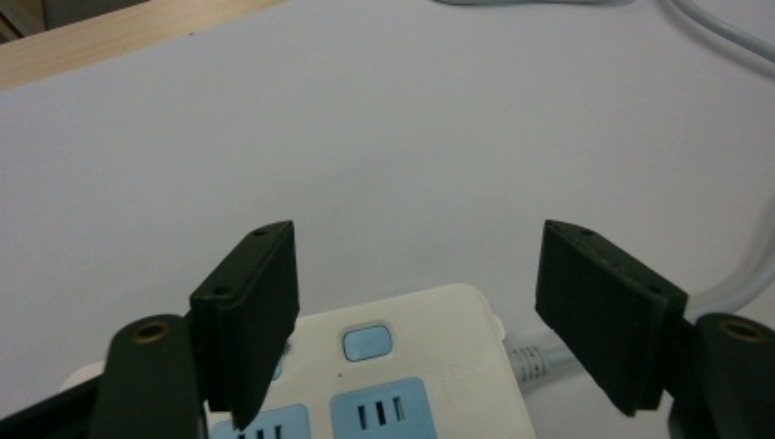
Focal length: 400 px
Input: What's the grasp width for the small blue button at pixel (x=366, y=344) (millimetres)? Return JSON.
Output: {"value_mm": 11}
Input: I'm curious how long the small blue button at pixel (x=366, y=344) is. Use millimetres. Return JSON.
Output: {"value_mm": 18}
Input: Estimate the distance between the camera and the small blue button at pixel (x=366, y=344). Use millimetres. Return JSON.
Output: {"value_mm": 150}
